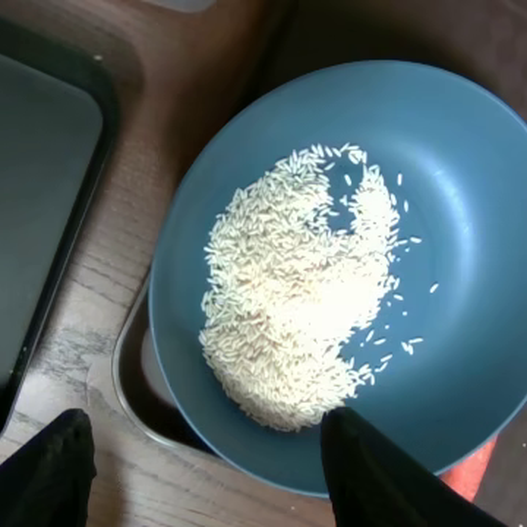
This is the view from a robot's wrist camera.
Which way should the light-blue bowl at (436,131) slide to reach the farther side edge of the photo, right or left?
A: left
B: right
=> A: left
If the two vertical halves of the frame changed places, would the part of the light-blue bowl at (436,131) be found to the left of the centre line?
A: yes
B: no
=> A: yes
